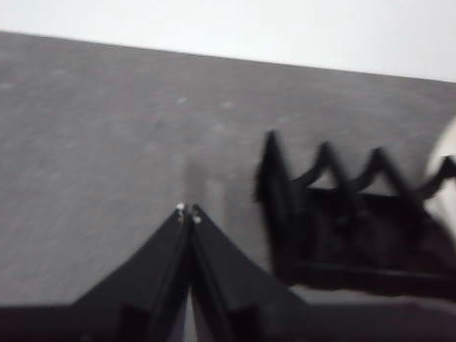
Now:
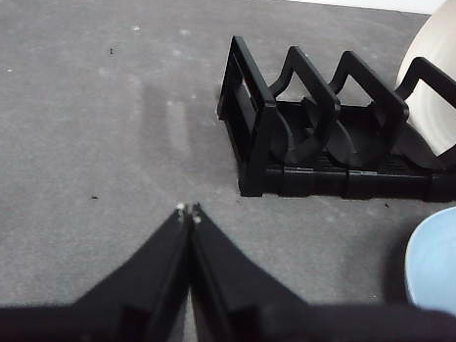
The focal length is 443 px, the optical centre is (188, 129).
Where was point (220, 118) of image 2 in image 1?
[256, 199]
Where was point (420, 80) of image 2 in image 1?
[448, 178]
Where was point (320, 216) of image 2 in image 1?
hidden
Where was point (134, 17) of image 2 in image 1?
[181, 88]
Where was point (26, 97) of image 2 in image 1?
[84, 173]
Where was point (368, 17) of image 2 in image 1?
[408, 88]
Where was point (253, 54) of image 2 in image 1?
[291, 130]
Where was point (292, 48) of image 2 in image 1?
[323, 144]
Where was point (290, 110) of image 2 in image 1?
[323, 197]
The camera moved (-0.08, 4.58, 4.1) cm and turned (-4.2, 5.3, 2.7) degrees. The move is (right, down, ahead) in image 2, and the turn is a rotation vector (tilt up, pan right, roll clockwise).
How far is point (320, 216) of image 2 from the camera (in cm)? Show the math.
Same point in image 1: hidden, so can't triangulate
Depth ≈ 31.5 cm
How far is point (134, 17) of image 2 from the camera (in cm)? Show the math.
Same point in image 1: (181, 88)
Lens distortion: small
With the camera's turn undone = (181, 88) rotated by (4.2, -5.3, -2.7) degrees = (137, 56)
Parallax in y = 56 − 17 = 39 px
Pixels from centre = 56 − 129 = -73 px
Depth = (focal length × move down − pixels from centre × move ahead) / parallax = (443 × 4.58 − (-73) × 4.1) / 39 = (2028.94 − (-299.3)) / 39 = 2328.24 / 39 = 59.7 cm
